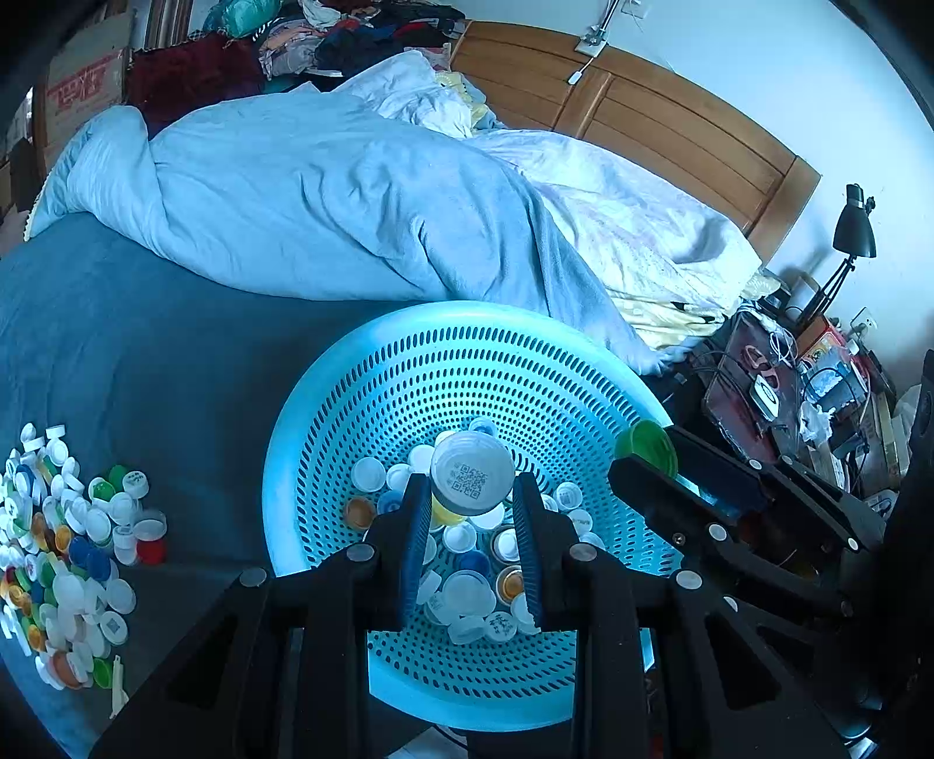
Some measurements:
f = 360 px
The breadth of the white QR-code cap at pixel (471, 467) is about 2.9 cm.
In this photo, of the white QR-code cap at pixel (471, 467) and the white bottle cap at pixel (459, 539), the more distant one is the white bottle cap.
From the lens, the light blue perforated basket is about 34.7 cm away.
